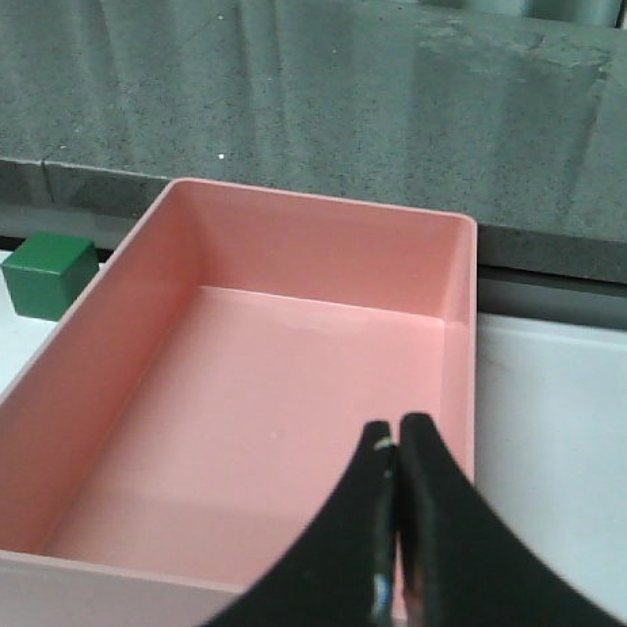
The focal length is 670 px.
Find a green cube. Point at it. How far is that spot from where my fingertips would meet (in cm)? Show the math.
Where the fingertips would meet: at (409, 469), depth ≈ 11.7 cm
Green cube: at (52, 267), depth ≈ 50.6 cm
Ahead = object depth - fingertip depth = 50.6 - 11.7 = 38.9 cm
Right of the fingertips ≈ -25.9 cm
Down from the fingertips ≈ -4.6 cm
Total distance = √(ahead² + right² + down²) = √(38.9² + (-25.9)² + (-4.6)²) = 47.0 cm
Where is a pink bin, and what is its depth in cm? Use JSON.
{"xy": [178, 429], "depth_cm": 44.6}
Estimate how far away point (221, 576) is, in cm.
37.0
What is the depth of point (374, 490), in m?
0.087
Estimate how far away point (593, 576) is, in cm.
39.8
